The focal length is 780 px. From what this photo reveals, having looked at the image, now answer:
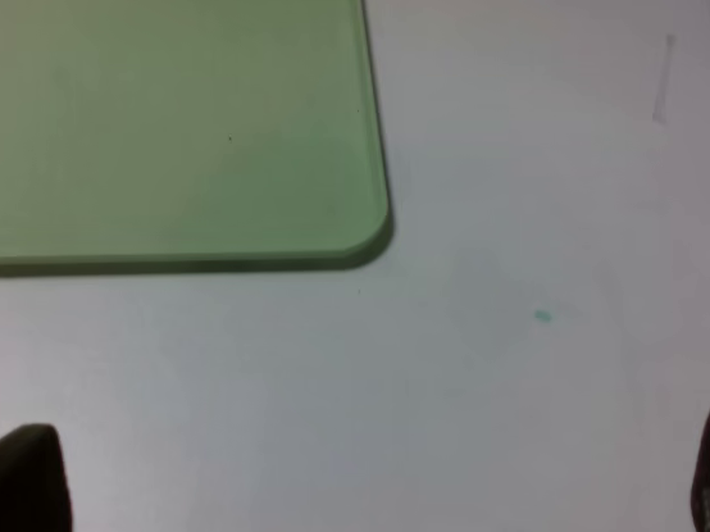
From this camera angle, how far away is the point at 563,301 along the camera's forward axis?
424mm

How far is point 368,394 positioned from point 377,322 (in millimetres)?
41

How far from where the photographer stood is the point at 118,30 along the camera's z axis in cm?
49.5

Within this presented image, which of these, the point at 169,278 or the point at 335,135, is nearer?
the point at 169,278

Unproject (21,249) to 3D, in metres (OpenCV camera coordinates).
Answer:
(-0.173, -0.009, 0.405)

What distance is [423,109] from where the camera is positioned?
1.606 feet

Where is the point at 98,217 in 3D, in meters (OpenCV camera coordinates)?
(-0.138, -0.026, 0.420)

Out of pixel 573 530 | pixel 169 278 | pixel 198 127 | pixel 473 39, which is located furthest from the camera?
pixel 473 39

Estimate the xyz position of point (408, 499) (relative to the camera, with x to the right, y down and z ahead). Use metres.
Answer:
(0.024, 0.107, 0.358)

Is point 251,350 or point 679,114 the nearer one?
point 251,350

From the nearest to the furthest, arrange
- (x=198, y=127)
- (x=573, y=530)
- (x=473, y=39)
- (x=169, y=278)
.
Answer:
1. (x=573, y=530)
2. (x=169, y=278)
3. (x=198, y=127)
4. (x=473, y=39)

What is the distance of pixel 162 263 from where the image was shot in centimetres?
41.1

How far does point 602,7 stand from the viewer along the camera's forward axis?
0.559 metres

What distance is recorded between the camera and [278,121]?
469 mm

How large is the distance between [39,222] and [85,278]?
43 millimetres

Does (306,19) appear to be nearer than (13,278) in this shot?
No

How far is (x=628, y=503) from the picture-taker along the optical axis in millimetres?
368

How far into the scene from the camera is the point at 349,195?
444mm

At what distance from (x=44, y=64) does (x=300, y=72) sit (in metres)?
0.155

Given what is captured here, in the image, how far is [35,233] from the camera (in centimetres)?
41.0

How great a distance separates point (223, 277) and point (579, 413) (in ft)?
0.637

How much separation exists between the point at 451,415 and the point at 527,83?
9.41 inches

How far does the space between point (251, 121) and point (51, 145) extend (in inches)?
4.48
